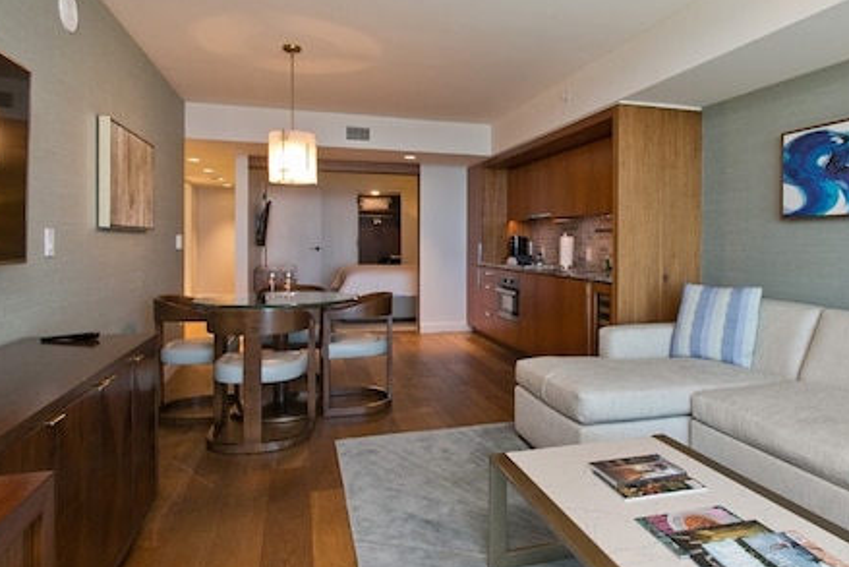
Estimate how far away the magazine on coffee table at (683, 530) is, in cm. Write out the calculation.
Endpoints: (648, 532), (742, 519)
True span ≈ 26.0 cm
Apparent span = sqrt((742 - 648)^2 + (532 - 519)^2) = 95 px
Focal length ≈ 570 px
Depth = focal length * true span / apparent span = 570 * 26.0 / 95 = 156.0 cm
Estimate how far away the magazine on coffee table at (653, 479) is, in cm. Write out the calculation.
Endpoints: (590, 463), (703, 487)
True span ≈ 37.6 cm
Apparent span = sqrt((703 - 590)^2 + (487 - 463)^2) = 116 px
Depth = focal length * true span / apparent span = 570 * 37.6 / 116 = 184.8 cm
